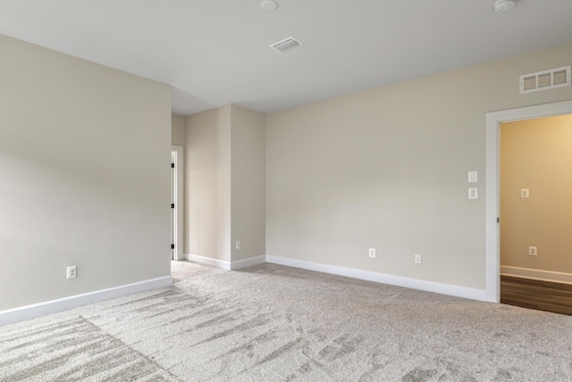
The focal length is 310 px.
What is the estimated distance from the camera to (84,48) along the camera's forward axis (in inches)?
120

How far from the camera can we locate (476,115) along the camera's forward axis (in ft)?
11.6

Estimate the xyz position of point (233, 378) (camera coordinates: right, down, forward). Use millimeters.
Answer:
(-335, 1200, 1942)

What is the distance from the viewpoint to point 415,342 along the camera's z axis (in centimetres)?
246

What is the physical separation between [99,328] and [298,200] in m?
3.24

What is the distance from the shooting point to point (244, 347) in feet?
7.68

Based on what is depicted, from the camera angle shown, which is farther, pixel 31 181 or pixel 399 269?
pixel 399 269

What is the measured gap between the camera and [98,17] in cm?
253

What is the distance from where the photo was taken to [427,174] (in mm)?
3881

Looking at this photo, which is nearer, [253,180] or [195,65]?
[195,65]

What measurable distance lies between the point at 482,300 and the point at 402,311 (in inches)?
41.0

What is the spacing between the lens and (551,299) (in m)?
3.61

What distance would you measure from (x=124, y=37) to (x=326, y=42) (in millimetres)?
1892

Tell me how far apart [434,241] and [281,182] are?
8.26 ft

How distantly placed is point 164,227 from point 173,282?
2.50 ft

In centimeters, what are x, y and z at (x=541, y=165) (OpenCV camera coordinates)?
(364, -36, 450)

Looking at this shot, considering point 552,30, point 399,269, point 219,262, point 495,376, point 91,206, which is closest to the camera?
point 495,376

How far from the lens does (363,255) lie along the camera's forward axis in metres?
4.39

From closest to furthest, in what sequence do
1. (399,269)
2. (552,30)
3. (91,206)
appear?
(552,30)
(91,206)
(399,269)

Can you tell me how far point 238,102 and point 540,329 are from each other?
4493 mm

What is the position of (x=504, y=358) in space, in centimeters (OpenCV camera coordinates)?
(157, 120, 223)

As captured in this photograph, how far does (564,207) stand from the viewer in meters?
4.33

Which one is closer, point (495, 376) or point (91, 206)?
point (495, 376)
